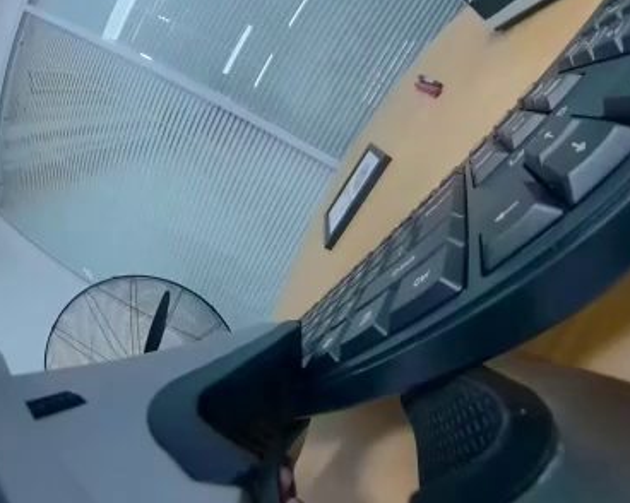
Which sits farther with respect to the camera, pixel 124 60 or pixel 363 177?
pixel 124 60

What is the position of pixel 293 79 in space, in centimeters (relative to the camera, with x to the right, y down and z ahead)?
(-8.0, -53.4, 70.1)

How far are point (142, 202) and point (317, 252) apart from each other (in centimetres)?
77.5

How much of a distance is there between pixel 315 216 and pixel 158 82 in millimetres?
702

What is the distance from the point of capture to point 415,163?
304mm

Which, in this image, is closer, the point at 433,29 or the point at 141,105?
the point at 433,29

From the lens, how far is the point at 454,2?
0.538m

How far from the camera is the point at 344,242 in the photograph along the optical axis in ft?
1.400

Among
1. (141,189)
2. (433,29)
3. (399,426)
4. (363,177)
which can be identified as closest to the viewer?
(399,426)

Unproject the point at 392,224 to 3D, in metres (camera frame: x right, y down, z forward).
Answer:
(0.093, -0.030, 0.298)

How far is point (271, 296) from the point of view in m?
1.114

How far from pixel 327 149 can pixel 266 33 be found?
1.414 ft

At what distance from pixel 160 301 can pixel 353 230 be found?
0.816 metres

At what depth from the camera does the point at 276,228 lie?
95.7 centimetres

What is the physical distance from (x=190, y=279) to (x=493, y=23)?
1.213 metres

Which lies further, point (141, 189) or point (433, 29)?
point (141, 189)

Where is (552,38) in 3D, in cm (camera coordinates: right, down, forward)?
(21.0, -18.2, 12.2)

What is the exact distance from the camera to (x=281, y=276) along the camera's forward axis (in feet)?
3.483

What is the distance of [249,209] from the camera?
92.0cm

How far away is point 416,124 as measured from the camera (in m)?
0.344

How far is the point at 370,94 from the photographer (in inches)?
28.35

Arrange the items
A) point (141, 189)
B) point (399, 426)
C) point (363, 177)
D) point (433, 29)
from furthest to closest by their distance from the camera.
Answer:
1. point (141, 189)
2. point (433, 29)
3. point (363, 177)
4. point (399, 426)

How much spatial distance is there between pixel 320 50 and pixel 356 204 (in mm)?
588
